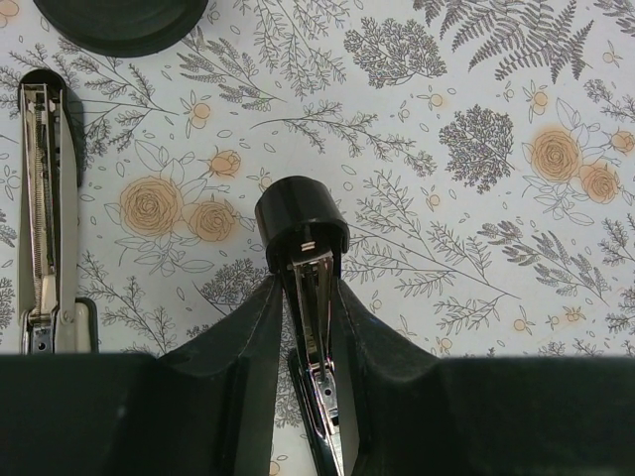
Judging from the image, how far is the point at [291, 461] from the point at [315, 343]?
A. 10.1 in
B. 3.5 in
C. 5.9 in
C
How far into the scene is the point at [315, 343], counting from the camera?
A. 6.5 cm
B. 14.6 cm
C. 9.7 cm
B
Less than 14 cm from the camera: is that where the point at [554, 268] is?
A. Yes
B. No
B
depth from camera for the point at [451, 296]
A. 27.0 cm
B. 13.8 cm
A
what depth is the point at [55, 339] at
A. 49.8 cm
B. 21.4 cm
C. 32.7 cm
B
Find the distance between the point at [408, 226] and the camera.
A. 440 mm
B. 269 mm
B
